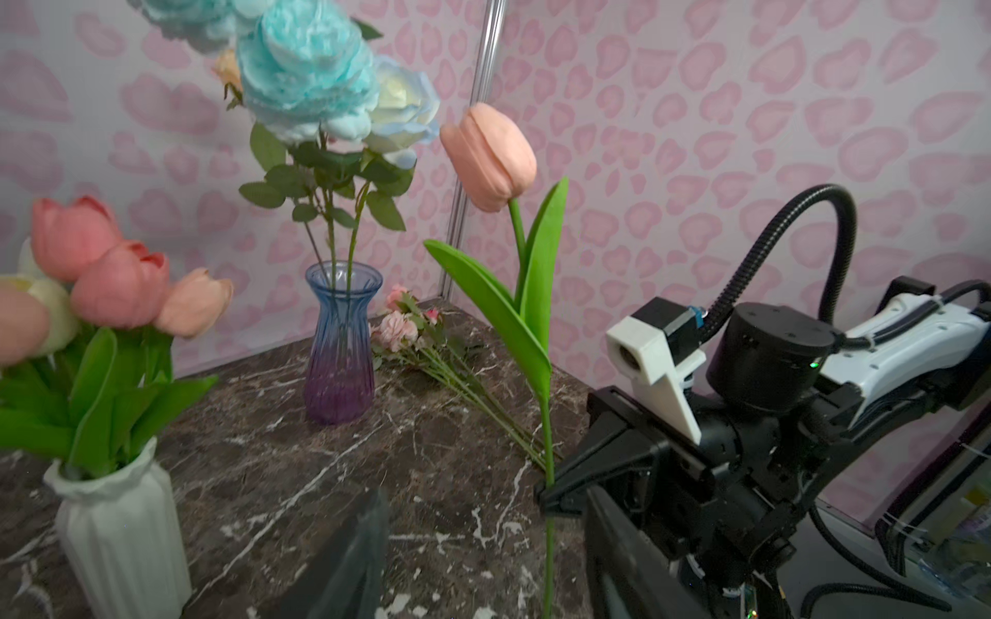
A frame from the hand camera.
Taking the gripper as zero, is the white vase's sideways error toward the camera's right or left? left
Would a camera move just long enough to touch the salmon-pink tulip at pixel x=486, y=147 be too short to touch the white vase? yes
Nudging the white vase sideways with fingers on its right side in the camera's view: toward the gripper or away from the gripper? away from the gripper
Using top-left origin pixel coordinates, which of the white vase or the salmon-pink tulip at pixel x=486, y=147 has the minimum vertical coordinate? the salmon-pink tulip
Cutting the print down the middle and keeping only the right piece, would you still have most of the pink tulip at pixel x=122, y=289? no
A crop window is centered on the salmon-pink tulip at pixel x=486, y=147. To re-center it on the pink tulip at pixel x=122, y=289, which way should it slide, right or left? left
